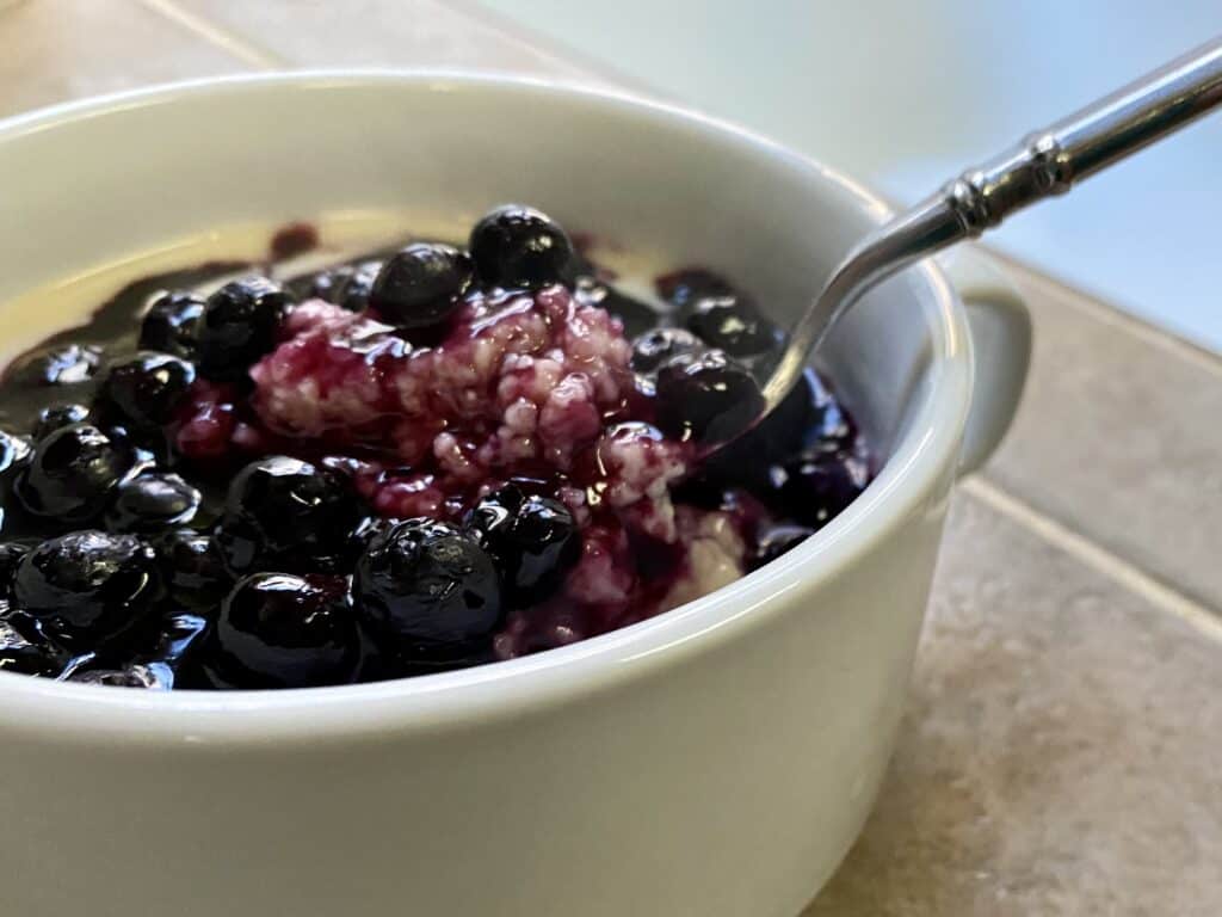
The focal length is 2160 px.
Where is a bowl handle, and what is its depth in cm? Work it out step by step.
Position in the image: (989, 349)
Edges: (980, 251), (982, 463)
Apparent size = √((982 − 980)² + (463 − 251)²) = 212 px
Actual size ≈ 2.3 cm
Depth = focal length × actual size ÷ apparent size = 2160 × 2.3 ÷ 212 = 23.4 cm
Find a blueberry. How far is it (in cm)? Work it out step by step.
Position in the image: (284, 633)
Edges: (203, 648), (356, 622)
Apparent size = √((356 − 203)² + (648 − 622)²) = 155 px
Actual size ≈ 1.3 cm
Depth = focal length × actual size ÷ apparent size = 2160 × 1.3 ÷ 155 = 18.1 cm
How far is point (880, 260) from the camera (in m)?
0.226
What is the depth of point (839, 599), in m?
0.181
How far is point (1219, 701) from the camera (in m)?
0.245
